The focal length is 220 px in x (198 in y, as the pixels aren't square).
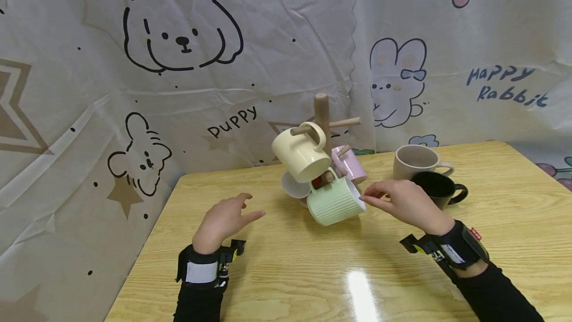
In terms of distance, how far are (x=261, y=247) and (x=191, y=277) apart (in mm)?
198

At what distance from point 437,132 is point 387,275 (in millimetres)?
465

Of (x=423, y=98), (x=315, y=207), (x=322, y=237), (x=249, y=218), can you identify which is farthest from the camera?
(x=423, y=98)

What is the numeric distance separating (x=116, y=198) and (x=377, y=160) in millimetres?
667

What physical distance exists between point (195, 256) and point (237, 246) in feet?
0.262

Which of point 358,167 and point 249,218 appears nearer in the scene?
point 249,218

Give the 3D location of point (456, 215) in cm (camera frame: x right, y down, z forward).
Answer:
(37.0, 13.4, 49.8)

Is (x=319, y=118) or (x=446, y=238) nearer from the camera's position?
(x=446, y=238)

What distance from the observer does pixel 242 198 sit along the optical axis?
0.411m

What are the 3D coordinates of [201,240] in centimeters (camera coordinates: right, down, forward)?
(-13.2, 12.9, 32.8)

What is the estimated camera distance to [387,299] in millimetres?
389

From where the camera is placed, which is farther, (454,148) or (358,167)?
(454,148)

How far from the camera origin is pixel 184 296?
32.4cm

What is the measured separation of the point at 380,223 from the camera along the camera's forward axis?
0.496 metres

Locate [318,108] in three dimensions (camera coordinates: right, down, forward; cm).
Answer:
(4.7, -10.1, 38.1)

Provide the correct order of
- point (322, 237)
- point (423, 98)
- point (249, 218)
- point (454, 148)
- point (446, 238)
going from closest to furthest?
point (446, 238) → point (249, 218) → point (322, 237) → point (423, 98) → point (454, 148)

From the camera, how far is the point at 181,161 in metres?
0.689

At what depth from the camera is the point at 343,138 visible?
64.6cm

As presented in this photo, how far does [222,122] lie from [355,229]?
1.445 ft

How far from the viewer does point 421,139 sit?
0.658m

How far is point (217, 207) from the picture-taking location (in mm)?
381

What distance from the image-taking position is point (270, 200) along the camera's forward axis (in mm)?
600

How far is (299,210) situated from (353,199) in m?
0.176
